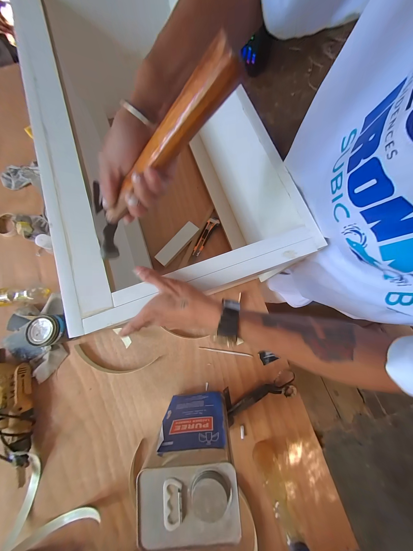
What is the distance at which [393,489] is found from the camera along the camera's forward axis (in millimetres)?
1018

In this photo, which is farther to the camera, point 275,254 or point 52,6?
point 52,6

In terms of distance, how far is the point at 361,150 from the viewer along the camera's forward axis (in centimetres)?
16.0

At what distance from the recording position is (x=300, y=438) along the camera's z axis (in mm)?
478

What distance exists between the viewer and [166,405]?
1.615 feet

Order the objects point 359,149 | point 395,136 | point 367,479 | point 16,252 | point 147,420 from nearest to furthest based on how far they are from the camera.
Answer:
point 395,136, point 359,149, point 147,420, point 16,252, point 367,479

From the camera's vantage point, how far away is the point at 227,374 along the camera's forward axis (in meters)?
0.522

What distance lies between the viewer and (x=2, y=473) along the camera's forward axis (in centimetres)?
50.0

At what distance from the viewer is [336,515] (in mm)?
443

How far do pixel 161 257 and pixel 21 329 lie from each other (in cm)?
47.2

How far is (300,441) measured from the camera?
1.573 feet

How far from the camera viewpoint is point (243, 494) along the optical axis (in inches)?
18.18

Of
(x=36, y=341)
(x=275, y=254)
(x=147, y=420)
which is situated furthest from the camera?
(x=147, y=420)

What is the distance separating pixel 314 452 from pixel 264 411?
16.6 cm

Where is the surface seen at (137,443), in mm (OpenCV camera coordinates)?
(-192, 467, 484)

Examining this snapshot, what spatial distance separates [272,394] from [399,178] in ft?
1.822

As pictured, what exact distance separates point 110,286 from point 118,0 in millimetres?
787

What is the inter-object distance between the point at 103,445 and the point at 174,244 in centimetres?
61.7

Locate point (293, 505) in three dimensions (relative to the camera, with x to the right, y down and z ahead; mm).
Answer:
(218, 573, 432)

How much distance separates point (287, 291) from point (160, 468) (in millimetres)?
460

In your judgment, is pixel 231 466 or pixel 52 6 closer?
pixel 231 466

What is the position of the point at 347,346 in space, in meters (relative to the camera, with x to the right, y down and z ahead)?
(0.159, 0.080, 0.196)

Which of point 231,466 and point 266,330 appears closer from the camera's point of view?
point 266,330
